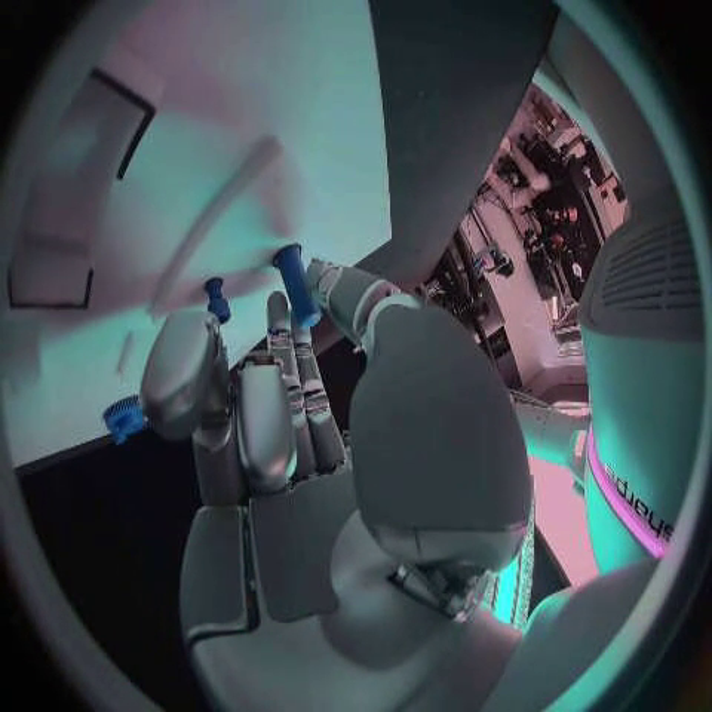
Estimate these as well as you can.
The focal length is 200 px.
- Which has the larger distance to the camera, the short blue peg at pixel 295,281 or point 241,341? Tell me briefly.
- Point 241,341, I'd say.
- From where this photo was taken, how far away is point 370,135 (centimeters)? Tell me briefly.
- It's roughly 8.1 cm from the lens.
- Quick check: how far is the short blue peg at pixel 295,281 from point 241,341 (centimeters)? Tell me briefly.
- ~12.7 cm
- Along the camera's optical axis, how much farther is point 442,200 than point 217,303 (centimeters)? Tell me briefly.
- Point 442,200 is farther by 9.1 cm.
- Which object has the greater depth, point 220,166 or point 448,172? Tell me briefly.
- Point 448,172, by depth.
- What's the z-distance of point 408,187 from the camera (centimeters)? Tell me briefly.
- Somewhere near 14.1 cm.
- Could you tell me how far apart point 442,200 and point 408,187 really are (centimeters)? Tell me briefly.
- It's about 8.0 cm.
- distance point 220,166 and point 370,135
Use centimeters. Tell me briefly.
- About 7.5 cm.
